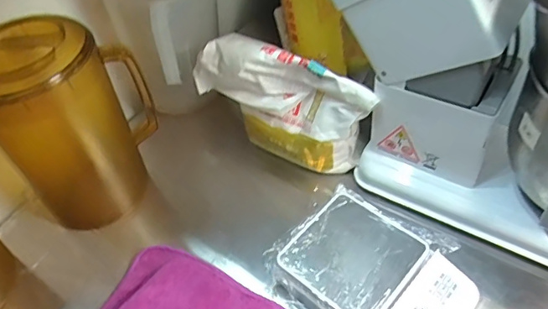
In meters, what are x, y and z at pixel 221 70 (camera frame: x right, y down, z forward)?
(-0.081, -0.130, 0.723)

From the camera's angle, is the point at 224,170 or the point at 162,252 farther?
the point at 224,170

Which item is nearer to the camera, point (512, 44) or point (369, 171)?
point (512, 44)

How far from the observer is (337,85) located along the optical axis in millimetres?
665

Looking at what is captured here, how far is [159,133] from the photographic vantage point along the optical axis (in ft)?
3.49

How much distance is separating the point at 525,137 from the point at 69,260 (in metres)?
0.69

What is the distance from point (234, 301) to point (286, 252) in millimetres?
92

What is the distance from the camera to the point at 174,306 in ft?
1.97

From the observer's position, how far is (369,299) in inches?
22.43

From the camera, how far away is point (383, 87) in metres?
0.64

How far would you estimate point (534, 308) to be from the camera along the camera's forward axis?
0.63 meters

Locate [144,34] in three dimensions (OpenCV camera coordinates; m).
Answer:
(-0.212, -0.196, 0.770)

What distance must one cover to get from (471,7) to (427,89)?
0.415ft

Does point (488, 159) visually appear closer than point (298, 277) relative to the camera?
No

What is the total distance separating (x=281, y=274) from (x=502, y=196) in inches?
12.86

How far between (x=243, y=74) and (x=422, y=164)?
30.0 cm

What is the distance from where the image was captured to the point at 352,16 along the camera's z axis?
601mm

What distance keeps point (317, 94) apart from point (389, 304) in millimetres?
315

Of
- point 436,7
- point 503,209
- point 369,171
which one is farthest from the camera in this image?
point 369,171

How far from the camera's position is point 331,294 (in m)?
0.58

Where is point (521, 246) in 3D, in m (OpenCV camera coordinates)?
(0.336, 0.125, 0.638)

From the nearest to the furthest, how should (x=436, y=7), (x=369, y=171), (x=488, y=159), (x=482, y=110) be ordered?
(x=436, y=7), (x=482, y=110), (x=369, y=171), (x=488, y=159)

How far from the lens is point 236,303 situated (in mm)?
599
